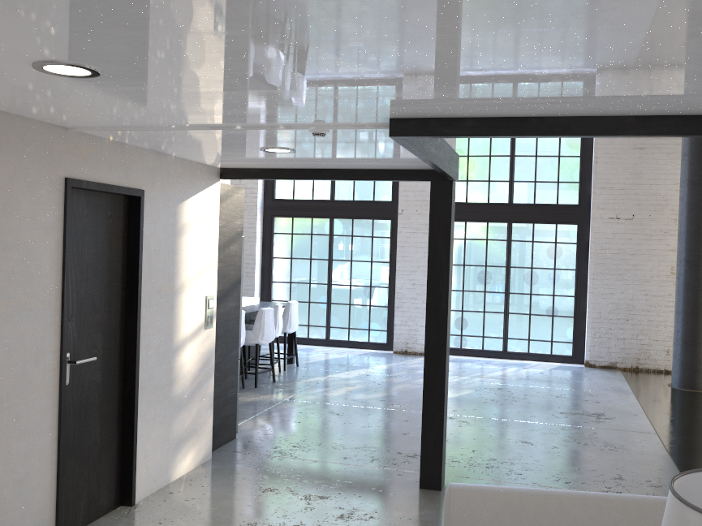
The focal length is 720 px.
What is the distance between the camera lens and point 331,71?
243 centimetres

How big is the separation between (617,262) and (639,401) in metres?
2.96

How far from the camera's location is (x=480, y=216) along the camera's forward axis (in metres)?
11.6

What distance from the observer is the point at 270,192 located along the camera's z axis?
12.6m

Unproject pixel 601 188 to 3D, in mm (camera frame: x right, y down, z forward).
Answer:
(3826, -1133, 10869)

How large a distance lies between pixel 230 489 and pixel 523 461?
239cm

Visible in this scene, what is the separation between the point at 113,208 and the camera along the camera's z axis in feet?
14.5

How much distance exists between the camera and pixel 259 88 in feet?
8.99

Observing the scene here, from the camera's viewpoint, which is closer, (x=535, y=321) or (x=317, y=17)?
(x=317, y=17)

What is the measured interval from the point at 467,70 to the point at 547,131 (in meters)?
0.85

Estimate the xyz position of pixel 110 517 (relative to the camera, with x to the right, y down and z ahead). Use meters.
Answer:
(-1.46, 1.55, 4.44)

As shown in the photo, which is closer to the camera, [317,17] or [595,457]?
[317,17]

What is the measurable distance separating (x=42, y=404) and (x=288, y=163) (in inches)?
90.8

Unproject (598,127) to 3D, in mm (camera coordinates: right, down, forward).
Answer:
(1039, -567, 2989)

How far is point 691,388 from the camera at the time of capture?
364 inches

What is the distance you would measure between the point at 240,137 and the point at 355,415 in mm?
4056

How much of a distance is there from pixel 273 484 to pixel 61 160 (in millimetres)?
2654

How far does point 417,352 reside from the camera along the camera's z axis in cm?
1167

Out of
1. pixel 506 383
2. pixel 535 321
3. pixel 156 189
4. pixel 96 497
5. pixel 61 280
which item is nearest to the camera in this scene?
pixel 61 280

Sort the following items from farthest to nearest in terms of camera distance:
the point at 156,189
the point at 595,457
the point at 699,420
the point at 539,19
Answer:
the point at 699,420, the point at 595,457, the point at 156,189, the point at 539,19

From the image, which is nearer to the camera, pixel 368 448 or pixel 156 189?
pixel 156 189

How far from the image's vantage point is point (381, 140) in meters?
3.89

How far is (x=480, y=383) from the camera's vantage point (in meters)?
9.30
